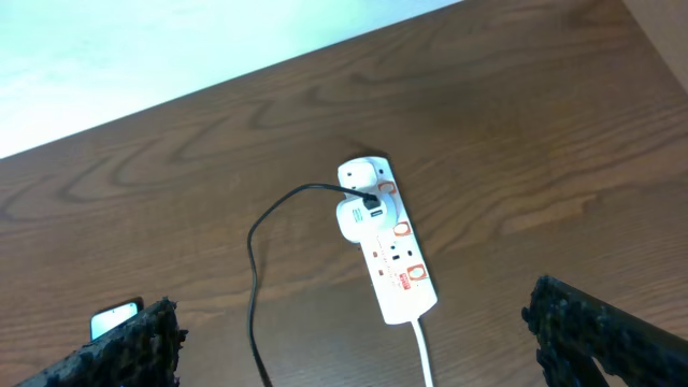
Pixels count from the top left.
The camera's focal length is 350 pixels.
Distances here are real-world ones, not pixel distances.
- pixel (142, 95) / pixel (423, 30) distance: 449 mm
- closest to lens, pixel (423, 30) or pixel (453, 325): pixel (453, 325)
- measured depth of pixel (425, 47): 523 mm
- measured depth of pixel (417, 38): 530 mm
